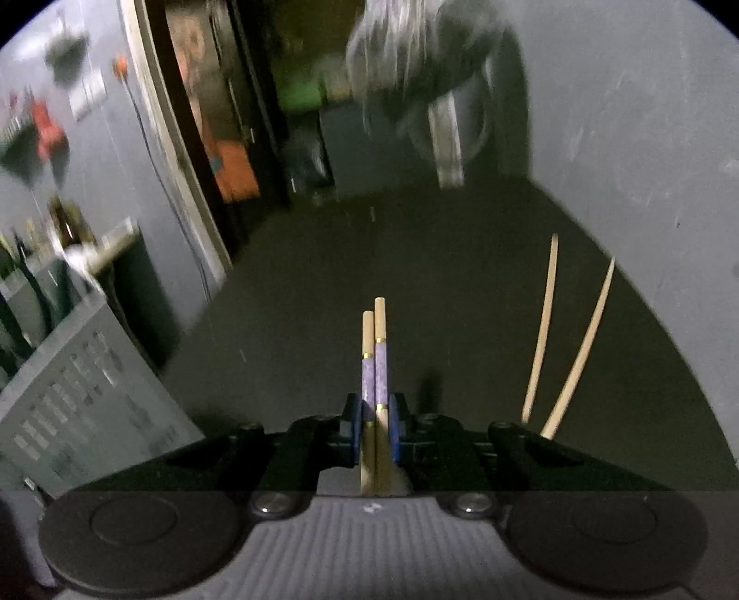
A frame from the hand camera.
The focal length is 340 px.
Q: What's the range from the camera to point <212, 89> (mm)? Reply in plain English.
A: In camera coordinates, point <212, 89> has a depth of 1260 mm.
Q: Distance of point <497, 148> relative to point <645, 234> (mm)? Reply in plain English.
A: In the real scene, point <645, 234> and point <497, 148> are separated by 506 mm, point to point.
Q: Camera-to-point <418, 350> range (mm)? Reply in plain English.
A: The estimated depth of point <418, 350> from the camera is 269 mm.
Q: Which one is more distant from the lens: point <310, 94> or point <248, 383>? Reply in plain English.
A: Comparing how far point <310, 94> and point <248, 383> are from the camera, the farther is point <310, 94>.
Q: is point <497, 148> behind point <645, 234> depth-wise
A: Yes.
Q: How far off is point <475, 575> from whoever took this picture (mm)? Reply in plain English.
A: Measured from the camera, point <475, 575> is 35 mm away.
